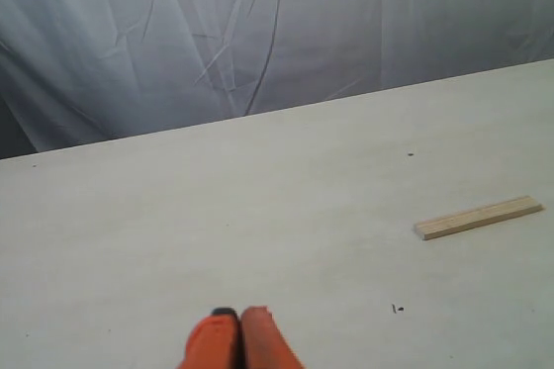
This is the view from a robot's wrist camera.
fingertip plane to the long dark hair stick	no long dark hair stick visible
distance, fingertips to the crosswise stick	0.366 m
